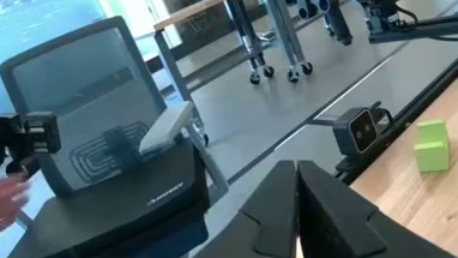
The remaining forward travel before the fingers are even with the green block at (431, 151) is 11in.
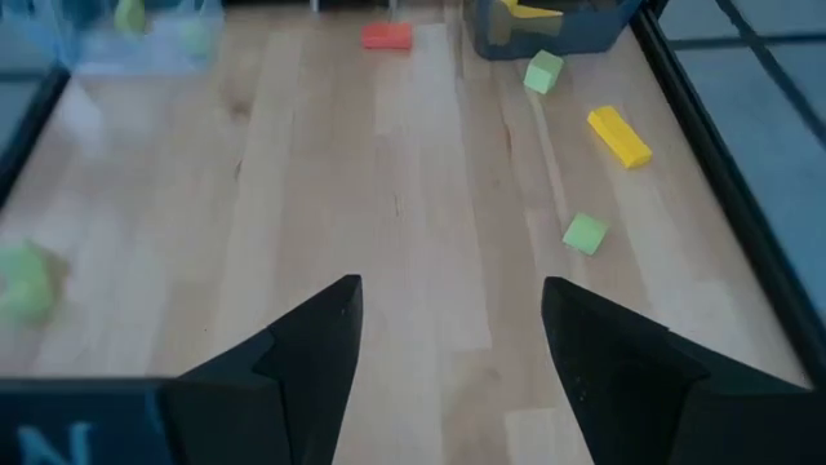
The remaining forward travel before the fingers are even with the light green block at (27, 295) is 9in.
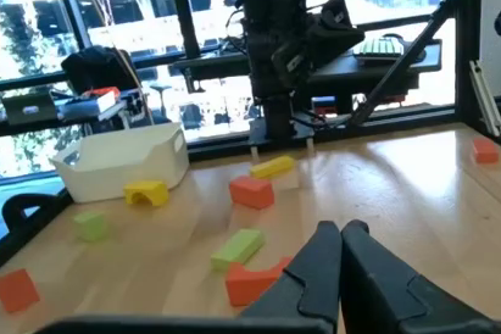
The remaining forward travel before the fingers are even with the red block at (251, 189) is 16in.
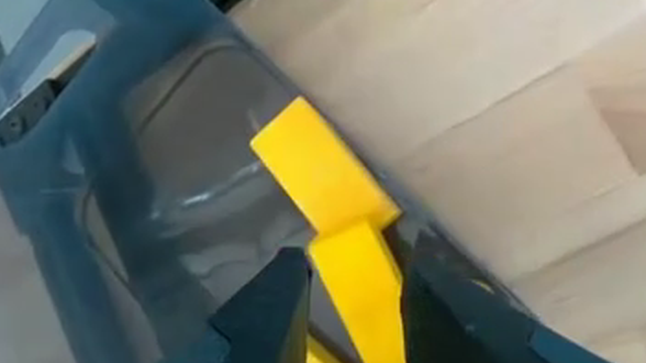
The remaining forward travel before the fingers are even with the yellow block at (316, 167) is 5in.
